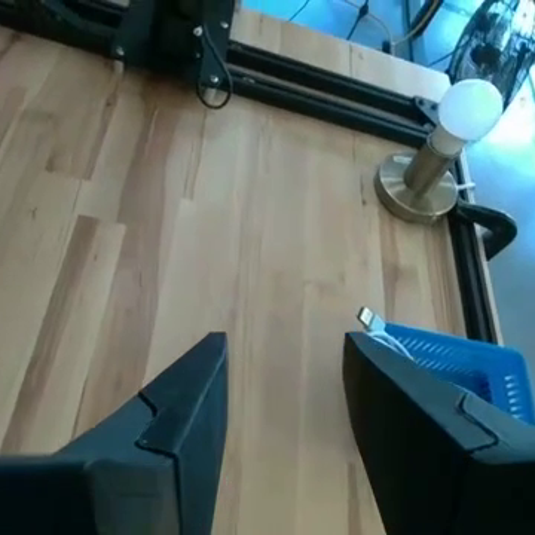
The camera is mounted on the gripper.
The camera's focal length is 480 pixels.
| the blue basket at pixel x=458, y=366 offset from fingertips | right: 19.0 cm / down: 19.2 cm / forward: 29.9 cm |
